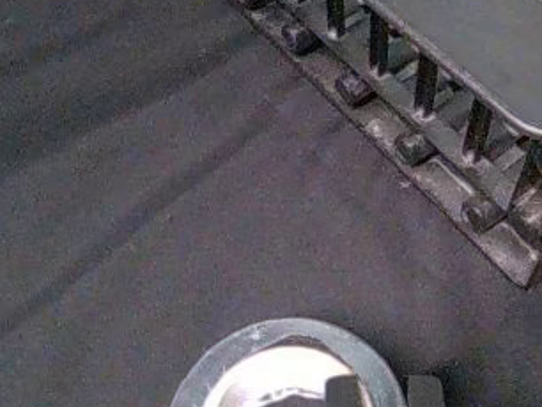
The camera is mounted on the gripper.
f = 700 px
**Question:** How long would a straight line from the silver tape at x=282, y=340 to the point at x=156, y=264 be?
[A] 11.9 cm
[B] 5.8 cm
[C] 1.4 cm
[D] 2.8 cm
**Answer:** B

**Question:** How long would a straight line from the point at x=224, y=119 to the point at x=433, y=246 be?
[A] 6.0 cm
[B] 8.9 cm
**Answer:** B

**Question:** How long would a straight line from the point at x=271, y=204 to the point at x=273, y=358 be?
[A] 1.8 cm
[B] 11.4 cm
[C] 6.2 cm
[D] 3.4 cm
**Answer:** C

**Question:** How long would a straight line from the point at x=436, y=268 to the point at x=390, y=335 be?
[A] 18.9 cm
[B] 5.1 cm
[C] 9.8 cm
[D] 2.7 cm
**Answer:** D

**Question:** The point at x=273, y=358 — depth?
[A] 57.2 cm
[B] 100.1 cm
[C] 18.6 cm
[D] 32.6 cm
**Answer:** C

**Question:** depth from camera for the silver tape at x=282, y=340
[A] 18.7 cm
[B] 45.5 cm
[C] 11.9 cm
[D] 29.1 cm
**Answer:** A

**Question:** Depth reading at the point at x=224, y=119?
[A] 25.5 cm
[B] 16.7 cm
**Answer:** A

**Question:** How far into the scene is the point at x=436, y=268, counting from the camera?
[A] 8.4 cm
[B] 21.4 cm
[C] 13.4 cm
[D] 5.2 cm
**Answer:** B

